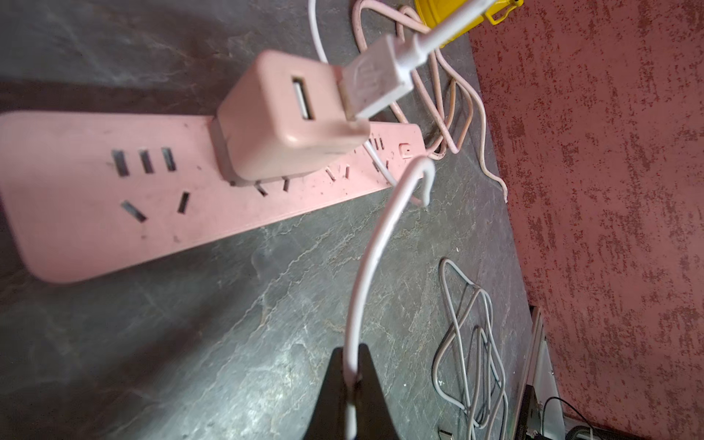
Identify the one closer to the camera: point (621, 22) or the power strip at (114, 190).

power strip at (114, 190)

Find the depth of point (257, 63). Use mm.

66

What distance separates point (108, 305) from the camera, in mm?

89

I want to know how far point (67, 47) is from the camera. Use mm.

90

